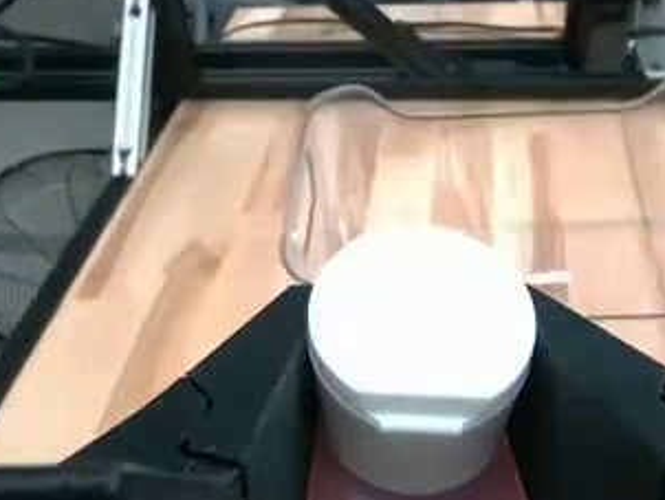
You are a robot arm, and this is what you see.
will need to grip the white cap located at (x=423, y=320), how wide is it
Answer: About 0.028 m.
